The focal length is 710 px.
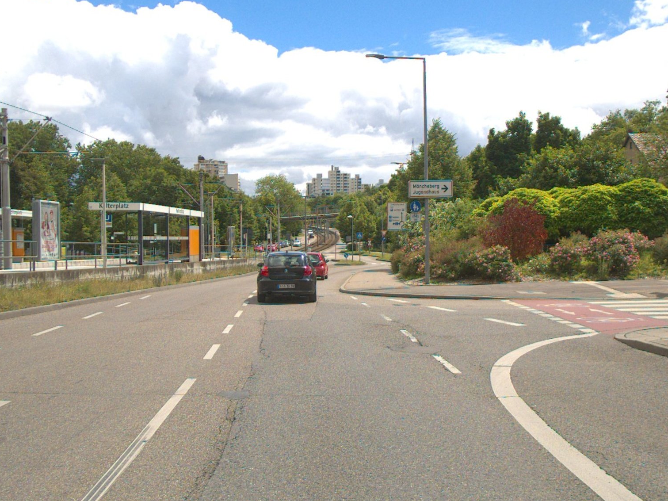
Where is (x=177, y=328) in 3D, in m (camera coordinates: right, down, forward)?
(-3.07, 1.45, 13.91)

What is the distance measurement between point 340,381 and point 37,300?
462 inches

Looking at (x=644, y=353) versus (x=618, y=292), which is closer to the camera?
(x=644, y=353)

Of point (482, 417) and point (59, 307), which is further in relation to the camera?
point (59, 307)

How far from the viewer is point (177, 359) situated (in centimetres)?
1002

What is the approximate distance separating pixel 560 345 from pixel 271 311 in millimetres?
7908

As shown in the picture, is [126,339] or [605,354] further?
[126,339]

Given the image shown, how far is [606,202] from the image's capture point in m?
36.1

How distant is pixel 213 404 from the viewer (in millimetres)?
7194

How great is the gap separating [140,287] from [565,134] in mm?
52415

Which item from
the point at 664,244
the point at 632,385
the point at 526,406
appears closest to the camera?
the point at 526,406

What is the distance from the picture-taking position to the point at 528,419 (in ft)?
22.1

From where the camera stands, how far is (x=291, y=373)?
901 centimetres

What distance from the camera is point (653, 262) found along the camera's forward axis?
86.5 ft

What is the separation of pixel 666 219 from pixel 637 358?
2841 centimetres

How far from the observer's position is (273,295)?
19595mm

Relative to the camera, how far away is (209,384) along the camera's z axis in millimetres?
8282

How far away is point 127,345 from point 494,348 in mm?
5833

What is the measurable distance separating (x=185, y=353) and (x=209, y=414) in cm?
384

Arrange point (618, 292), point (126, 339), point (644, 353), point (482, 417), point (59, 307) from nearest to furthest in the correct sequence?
point (482, 417), point (644, 353), point (126, 339), point (59, 307), point (618, 292)

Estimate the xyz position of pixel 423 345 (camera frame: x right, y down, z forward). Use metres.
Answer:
(1.48, 1.49, 11.88)

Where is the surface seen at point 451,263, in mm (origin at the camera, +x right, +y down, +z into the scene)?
(4403, 462, 27034)

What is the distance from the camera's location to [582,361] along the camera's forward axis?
989cm
